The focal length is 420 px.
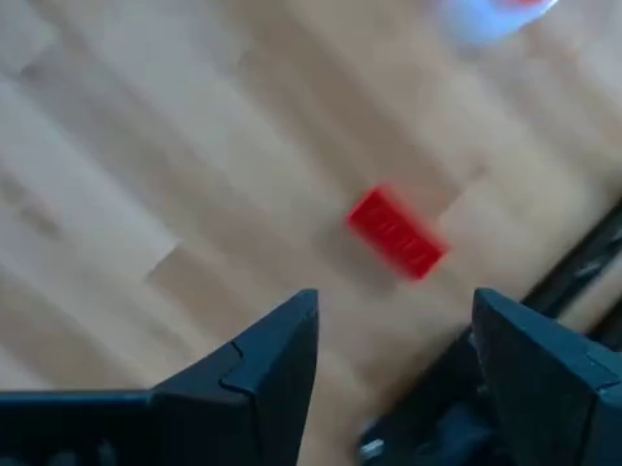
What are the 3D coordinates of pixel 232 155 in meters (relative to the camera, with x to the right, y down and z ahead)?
(-0.051, -0.052, 0.289)

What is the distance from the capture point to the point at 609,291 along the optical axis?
278mm

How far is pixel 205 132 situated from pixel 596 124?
0.275 metres

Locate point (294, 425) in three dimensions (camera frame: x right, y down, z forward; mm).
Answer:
(-3, 37, 82)

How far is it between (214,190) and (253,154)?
0.117 feet

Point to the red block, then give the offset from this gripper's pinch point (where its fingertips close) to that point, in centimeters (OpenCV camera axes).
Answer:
(394, 233), offset (3.2, -1.8, 16.4)

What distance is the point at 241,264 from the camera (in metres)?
0.293

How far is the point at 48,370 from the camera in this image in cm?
30.0

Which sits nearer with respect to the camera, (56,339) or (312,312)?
(312,312)

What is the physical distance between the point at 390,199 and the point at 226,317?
138 mm

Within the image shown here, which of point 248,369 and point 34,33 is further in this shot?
point 34,33

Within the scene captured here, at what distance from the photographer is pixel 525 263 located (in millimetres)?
286

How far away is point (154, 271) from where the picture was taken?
0.967 feet

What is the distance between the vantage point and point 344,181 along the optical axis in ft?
0.943

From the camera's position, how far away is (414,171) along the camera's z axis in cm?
28.5

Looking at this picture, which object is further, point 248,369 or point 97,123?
point 97,123

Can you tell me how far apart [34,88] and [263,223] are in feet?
0.554

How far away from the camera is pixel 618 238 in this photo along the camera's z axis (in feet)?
0.870
